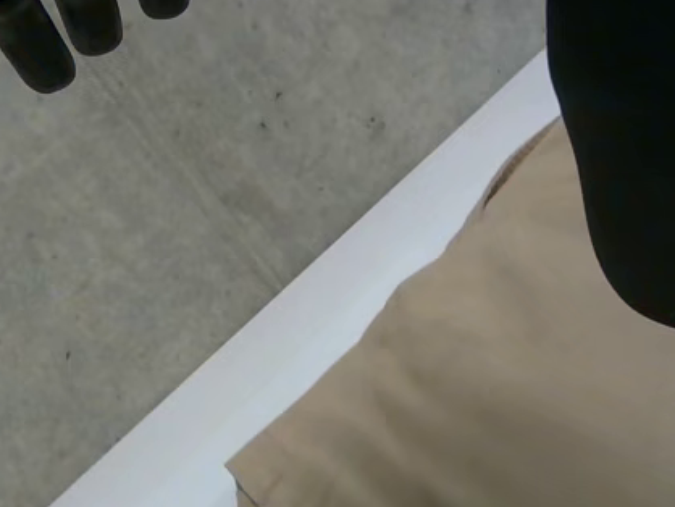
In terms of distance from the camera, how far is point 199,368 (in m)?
0.64

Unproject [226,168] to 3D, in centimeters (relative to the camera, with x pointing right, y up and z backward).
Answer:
(-11.9, 9.1, -66.8)

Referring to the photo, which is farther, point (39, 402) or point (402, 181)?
point (402, 181)

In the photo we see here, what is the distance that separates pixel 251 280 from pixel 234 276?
19 mm

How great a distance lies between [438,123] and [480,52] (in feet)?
0.37

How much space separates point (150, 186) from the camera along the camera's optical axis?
632 mm

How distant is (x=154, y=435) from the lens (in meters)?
0.57

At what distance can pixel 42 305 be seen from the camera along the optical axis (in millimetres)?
588

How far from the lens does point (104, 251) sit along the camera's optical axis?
613mm

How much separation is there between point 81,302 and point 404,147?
40.7 cm

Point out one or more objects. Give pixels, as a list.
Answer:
- cloth [541, 459]

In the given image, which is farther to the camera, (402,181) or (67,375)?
(402,181)

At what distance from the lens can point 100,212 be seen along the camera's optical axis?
2.003 feet

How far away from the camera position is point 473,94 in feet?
2.65

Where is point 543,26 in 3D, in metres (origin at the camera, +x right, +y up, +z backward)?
(0.271, 0.301, -0.852)

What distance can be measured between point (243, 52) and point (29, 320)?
1.155ft

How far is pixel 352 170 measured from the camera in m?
0.73
